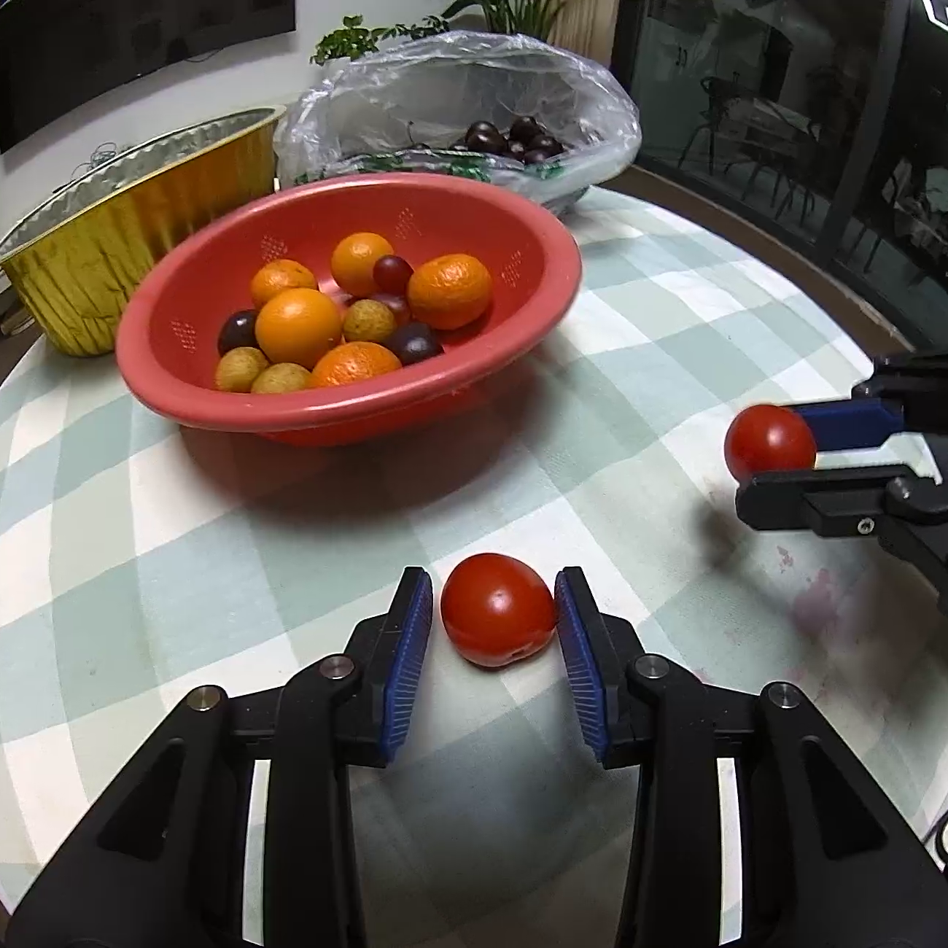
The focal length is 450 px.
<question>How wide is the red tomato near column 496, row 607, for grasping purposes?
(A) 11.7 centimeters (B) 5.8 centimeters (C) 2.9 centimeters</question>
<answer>C</answer>
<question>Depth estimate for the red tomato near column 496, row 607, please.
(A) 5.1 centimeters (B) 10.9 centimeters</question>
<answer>B</answer>
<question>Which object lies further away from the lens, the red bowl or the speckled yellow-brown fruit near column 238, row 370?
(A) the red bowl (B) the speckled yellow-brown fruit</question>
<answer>A</answer>
